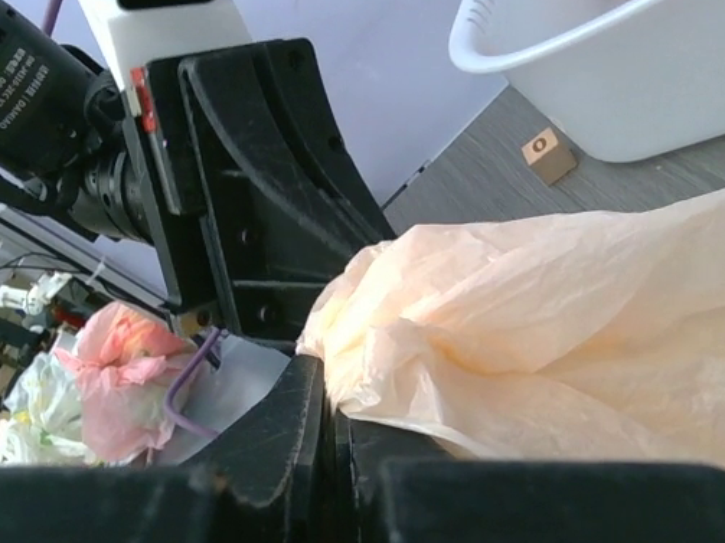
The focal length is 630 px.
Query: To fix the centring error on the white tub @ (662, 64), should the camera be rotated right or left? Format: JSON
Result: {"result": "right"}
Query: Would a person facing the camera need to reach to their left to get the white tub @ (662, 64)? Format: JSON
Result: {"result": "yes"}
